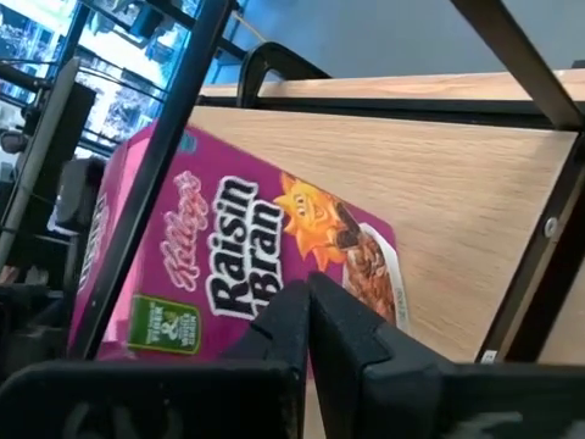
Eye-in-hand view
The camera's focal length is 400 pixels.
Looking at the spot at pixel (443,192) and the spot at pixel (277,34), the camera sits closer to the spot at pixel (443,192).
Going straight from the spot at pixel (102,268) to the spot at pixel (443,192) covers 145 millimeters.
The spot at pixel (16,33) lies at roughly 2612 millimeters from the camera.
